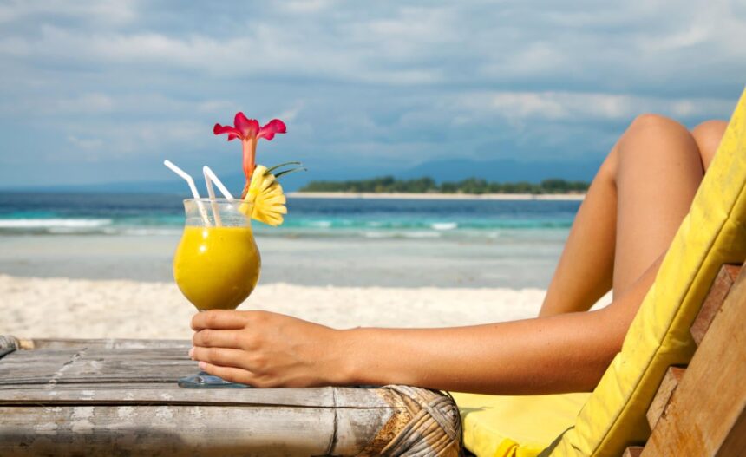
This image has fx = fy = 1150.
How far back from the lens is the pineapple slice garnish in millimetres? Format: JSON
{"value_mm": 1121}
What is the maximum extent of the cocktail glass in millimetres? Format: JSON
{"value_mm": 189}
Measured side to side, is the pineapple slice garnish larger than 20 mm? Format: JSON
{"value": true}
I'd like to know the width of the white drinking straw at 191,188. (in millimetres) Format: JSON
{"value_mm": 6}
